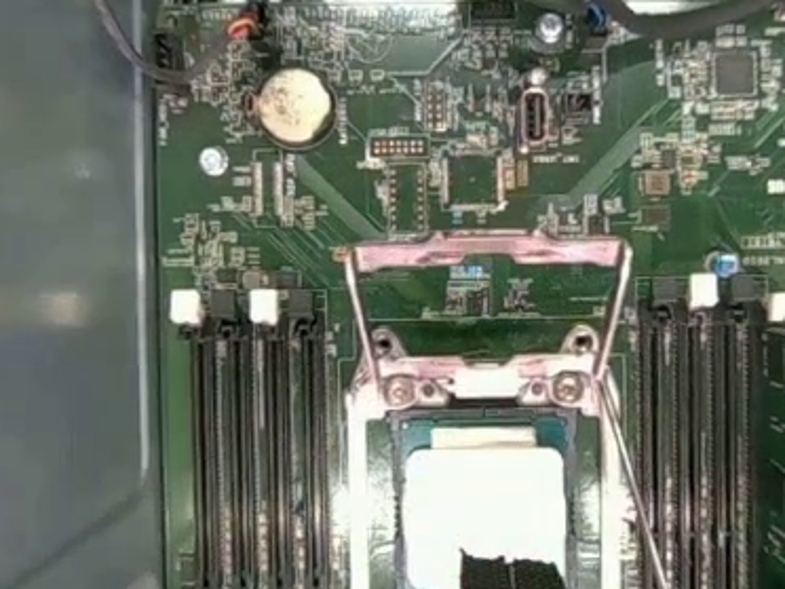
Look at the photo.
The estimated width of the coin cell battery is twenty-three millimetres.
The straight-line distance between the motherboard seen at column 739, row 117 and the load plate seen at column 486, row 248 is eighty-one millimetres.
From the lens, the thin retention lever is about two hundred thirty-five millimetres away.
From the cpu seen at column 473, row 518 to the coin cell battery seen at column 294, row 108 it is one hundred twenty-two millimetres.
